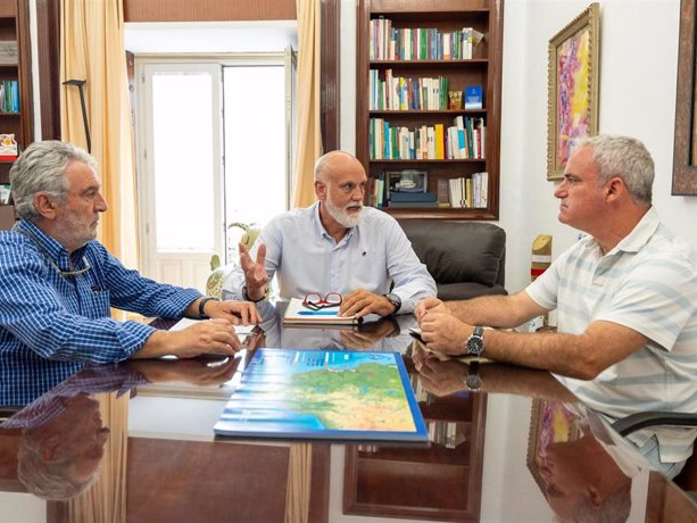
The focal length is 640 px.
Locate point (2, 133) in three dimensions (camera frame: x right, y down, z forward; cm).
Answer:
(-283, -105, 513)

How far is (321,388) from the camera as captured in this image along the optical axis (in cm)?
108

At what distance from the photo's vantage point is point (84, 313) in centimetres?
161

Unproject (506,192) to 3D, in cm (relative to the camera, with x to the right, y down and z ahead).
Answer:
(117, -51, 477)

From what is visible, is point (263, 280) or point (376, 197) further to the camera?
point (376, 197)

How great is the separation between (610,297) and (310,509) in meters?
1.12

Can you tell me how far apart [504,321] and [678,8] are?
1436 millimetres

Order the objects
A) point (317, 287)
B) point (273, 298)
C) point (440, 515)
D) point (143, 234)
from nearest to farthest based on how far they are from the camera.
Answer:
point (440, 515) → point (317, 287) → point (273, 298) → point (143, 234)

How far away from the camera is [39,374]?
4.66ft

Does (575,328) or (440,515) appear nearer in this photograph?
(440,515)

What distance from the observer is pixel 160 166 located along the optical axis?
6.05 meters

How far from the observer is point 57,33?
492cm

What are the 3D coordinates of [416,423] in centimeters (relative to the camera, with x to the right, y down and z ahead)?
(10, 24, 94)

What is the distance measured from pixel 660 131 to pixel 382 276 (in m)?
1.23

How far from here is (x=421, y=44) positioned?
4.63m

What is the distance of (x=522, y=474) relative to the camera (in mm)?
814

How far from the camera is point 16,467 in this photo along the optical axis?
78cm

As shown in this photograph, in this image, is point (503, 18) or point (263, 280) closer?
point (263, 280)

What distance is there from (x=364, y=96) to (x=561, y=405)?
12.7ft

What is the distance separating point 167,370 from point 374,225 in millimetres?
1486

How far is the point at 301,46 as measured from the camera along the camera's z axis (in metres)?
4.68

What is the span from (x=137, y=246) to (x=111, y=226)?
322 millimetres

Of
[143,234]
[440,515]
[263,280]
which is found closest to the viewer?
[440,515]
